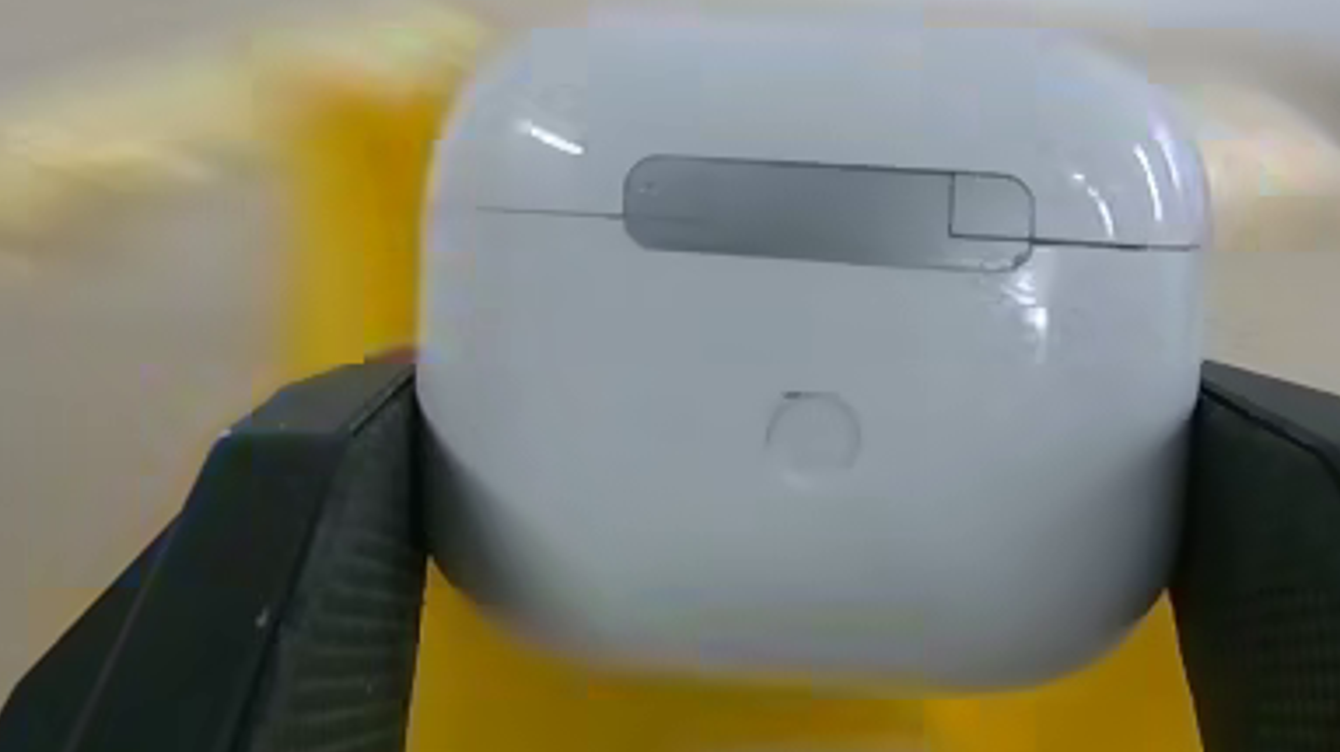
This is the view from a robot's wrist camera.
(1) How wide does the hand have to open to take the white case at (x=813, y=323)? Give it in inches. Roughly is fine.
Solution: 2 inches
